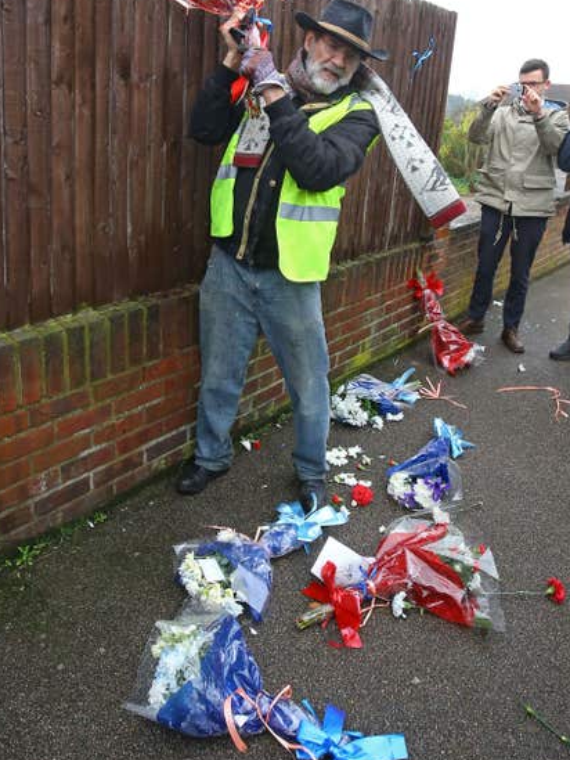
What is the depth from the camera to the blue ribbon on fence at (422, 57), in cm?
461.7
